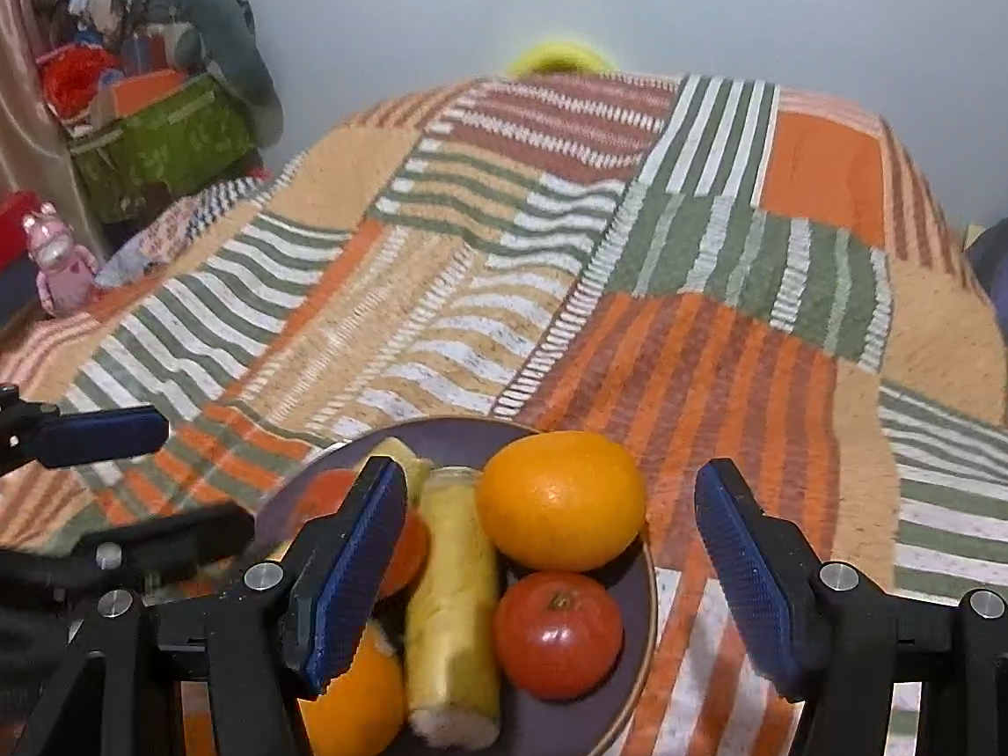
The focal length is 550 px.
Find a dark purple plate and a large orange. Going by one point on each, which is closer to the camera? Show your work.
Dark purple plate: at (545, 744), depth ≈ 15.5 cm
Large orange: at (560, 501), depth ≈ 18.4 cm
Depths: 15.5 < 18.4
Closer: dark purple plate
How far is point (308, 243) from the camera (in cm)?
42.9
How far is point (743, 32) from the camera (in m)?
1.001
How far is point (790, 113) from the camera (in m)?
0.493
